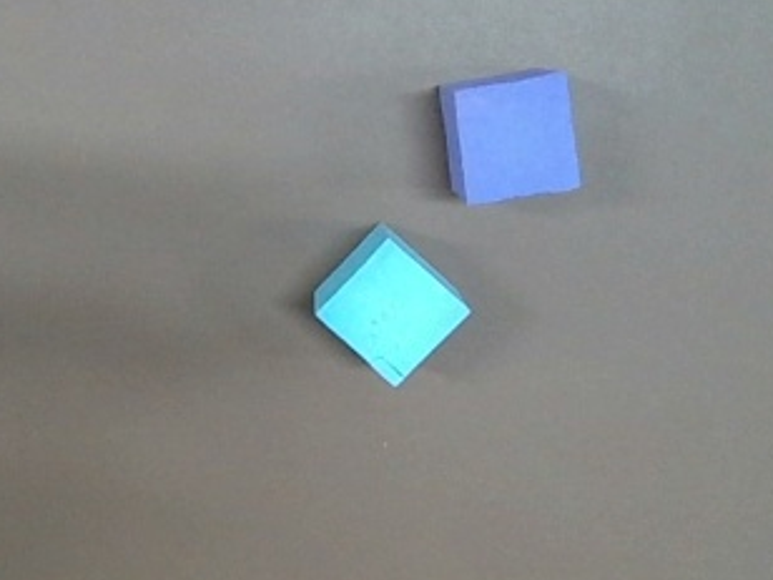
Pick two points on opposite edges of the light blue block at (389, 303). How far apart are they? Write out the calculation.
Actual span ~ 6.1 cm
Edges: (349, 344), (429, 264)
Span in pixels = sqrt((429 - 349)**2 + (344 - 264)**2) = 113 px
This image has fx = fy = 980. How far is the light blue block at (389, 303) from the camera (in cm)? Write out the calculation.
Depth = focal length * actual span / span in pixels = 980 * 6.1 / 113 = 52.9 cm
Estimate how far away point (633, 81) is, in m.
0.55
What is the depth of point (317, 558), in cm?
61.3
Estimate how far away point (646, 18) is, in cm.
54.0
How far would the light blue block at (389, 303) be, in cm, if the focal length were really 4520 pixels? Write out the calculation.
Depth = focal length * actual span / span in pixels = 4520 * 6.1 / 113 = 244.0 cm
